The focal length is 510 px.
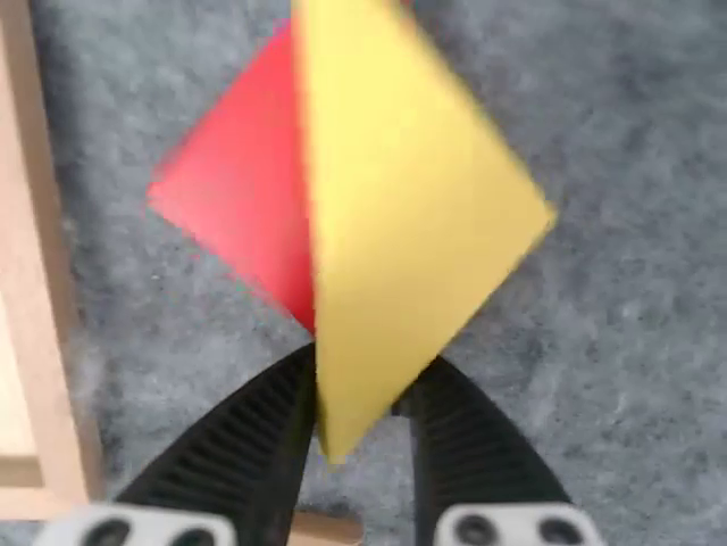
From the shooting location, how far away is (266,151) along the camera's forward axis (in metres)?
0.103

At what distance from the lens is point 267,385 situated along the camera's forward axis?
0.107m

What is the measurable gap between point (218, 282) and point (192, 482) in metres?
0.048

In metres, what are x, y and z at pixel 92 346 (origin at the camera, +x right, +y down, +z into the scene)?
(-0.062, 0.018, 0.120)

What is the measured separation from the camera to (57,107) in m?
0.106

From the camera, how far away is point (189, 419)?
13.0 centimetres

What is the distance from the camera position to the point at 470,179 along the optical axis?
0.083 metres

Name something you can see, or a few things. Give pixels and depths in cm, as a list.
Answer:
- tray (34, 284): 10.9 cm
- yellow triangle (398, 228): 8.5 cm

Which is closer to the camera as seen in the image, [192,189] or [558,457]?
[192,189]

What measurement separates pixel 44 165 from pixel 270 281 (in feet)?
0.166

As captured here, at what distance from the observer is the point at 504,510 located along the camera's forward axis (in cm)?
7.5

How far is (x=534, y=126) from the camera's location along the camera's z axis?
0.351 ft

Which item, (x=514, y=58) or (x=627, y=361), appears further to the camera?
(x=627, y=361)

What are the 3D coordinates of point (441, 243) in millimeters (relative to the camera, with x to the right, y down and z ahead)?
(14, -4, 88)

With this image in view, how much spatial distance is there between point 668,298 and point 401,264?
0.072 m

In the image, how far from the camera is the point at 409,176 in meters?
0.082

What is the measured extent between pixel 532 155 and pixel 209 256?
0.242 ft
